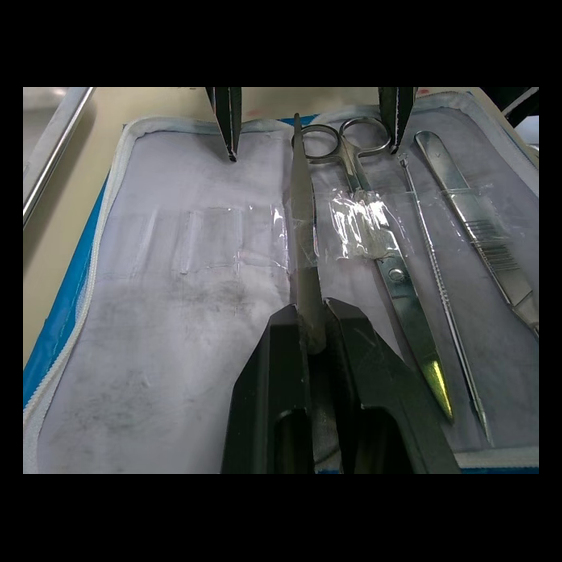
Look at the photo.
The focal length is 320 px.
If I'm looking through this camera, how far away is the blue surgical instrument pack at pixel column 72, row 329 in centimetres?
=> around 10.4 centimetres
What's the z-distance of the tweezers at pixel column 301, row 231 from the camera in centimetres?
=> around 11.9 centimetres
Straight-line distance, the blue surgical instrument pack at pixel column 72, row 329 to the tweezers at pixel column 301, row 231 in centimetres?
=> around 8.6 centimetres
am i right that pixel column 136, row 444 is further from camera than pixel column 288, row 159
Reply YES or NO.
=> NO
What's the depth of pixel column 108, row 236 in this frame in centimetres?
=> around 12.4 centimetres
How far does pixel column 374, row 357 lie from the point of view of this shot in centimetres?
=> around 6.7 centimetres
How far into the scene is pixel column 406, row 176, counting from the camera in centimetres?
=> around 13.3 centimetres
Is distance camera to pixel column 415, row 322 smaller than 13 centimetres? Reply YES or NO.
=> YES
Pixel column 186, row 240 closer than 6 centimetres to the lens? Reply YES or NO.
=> NO
